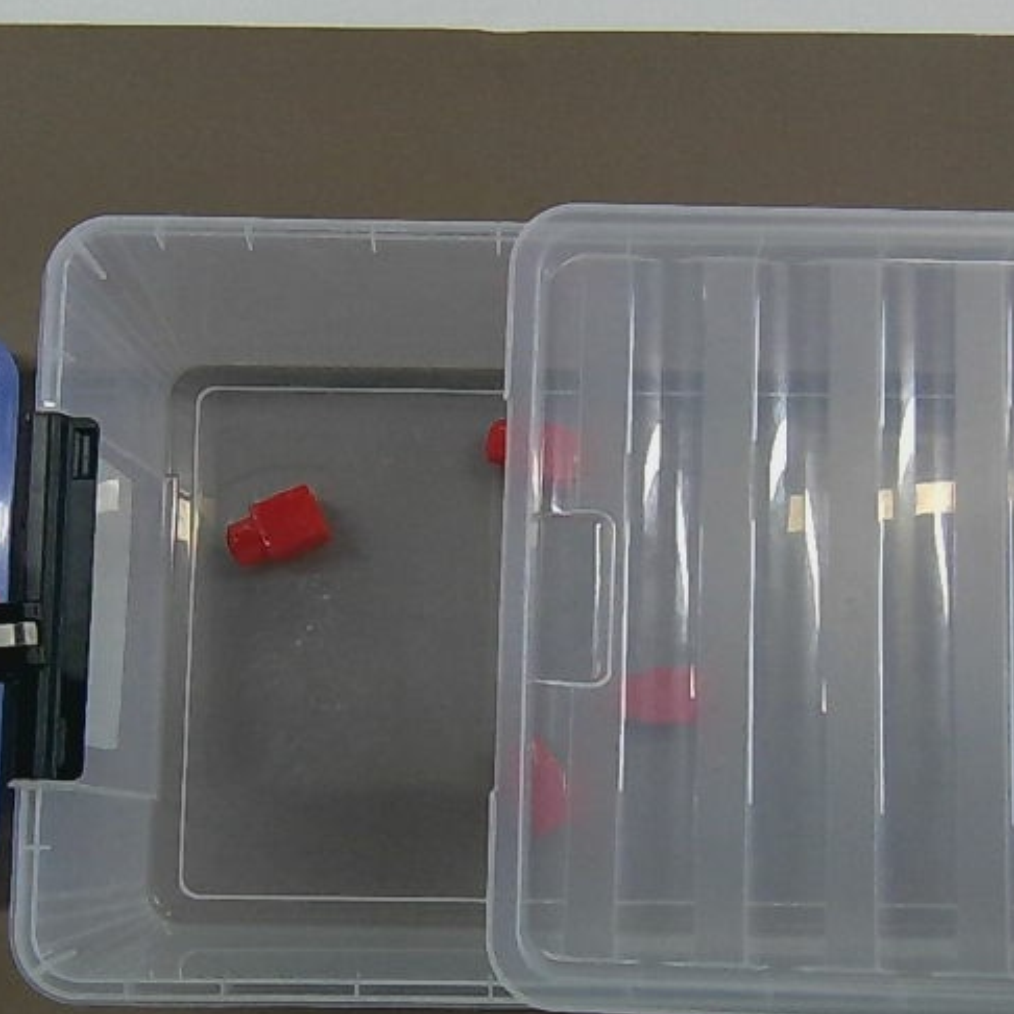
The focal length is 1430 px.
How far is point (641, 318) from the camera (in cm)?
69.2
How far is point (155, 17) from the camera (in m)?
0.900
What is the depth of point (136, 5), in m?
0.907
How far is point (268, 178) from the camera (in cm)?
89.1
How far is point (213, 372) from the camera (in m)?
0.878
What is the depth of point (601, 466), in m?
0.692
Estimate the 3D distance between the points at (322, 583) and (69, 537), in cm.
19.2
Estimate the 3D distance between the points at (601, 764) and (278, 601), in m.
0.267
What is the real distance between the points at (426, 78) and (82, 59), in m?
0.215
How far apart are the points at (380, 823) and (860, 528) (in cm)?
33.1
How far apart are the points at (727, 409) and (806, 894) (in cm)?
23.4
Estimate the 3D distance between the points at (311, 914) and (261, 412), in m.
0.305
